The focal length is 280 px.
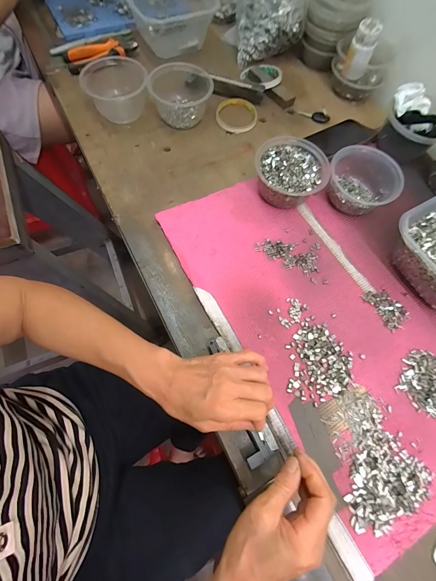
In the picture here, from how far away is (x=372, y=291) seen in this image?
1.383ft

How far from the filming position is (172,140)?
0.53 metres

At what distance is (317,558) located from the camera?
0.762 ft

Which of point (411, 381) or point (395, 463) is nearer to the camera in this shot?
point (395, 463)

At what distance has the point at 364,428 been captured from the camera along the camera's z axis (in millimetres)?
351

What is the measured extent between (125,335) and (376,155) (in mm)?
459

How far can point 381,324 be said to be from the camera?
1.334 ft

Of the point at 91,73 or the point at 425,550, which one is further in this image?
the point at 91,73

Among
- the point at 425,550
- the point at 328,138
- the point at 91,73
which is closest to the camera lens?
the point at 425,550

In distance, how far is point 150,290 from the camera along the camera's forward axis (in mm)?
421

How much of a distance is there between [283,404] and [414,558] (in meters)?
0.21

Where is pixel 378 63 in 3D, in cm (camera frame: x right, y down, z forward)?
(30.9, -43.7, 54.3)

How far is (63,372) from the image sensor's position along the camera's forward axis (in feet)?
1.64

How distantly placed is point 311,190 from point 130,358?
35.0 centimetres

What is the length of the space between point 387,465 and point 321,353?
145 mm

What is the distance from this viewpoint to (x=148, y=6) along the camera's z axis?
665 millimetres

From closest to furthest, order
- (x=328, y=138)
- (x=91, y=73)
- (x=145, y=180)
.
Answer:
(x=145, y=180), (x=91, y=73), (x=328, y=138)

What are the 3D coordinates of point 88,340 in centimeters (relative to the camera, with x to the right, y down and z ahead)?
(-14.7, 5.7, 32.0)

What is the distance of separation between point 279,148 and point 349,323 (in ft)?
0.95

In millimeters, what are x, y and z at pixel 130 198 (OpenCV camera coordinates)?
(-146, -153, 470)

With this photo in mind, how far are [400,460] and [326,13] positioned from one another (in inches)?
30.39

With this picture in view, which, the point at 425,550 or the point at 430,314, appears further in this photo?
the point at 430,314

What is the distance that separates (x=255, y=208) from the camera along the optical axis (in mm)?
468
